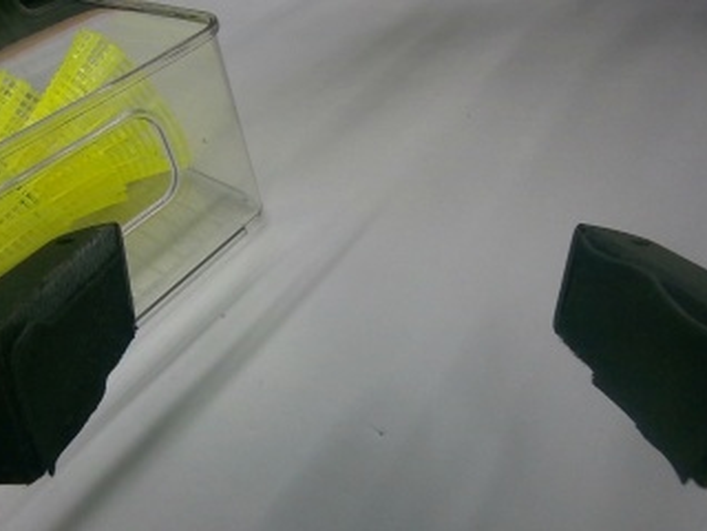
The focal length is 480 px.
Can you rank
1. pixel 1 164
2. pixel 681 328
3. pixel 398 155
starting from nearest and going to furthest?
pixel 681 328 < pixel 1 164 < pixel 398 155

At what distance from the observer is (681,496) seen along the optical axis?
118 mm

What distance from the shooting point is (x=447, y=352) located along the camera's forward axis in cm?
14.8

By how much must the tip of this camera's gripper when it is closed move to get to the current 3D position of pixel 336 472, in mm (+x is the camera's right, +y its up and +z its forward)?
(-5, -52, 14)

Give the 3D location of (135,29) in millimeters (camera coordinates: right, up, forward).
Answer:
(-80, 87, 169)

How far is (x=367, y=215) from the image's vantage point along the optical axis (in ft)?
0.635

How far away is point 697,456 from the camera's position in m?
0.070

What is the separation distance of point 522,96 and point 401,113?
6.0 cm

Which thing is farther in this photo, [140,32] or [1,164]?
[140,32]

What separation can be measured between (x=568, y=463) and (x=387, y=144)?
151 millimetres

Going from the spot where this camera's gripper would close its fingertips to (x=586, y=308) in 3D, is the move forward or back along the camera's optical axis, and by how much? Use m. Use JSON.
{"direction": "back", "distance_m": 0.025}

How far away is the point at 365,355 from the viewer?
15.0 centimetres

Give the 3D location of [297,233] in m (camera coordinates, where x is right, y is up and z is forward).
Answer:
(-0.023, 0.013, 0.190)

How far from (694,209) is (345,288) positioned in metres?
0.129

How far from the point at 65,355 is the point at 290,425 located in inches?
3.01

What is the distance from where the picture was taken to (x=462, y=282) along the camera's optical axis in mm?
167

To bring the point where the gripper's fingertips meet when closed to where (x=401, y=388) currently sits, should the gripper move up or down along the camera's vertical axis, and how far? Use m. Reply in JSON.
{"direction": "down", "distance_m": 0.034}

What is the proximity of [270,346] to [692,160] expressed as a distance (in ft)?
0.590

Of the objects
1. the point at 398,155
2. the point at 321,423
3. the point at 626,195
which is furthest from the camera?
the point at 398,155

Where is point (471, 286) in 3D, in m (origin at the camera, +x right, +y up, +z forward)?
(0.039, -0.007, 0.165)

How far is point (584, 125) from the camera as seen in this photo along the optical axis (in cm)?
22.3

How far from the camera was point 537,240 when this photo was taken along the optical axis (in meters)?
0.177

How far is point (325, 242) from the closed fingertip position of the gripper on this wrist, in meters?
0.075

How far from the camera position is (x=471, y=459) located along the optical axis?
0.414 ft

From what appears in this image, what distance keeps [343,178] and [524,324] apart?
0.100 m

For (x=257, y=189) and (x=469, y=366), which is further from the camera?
(x=257, y=189)
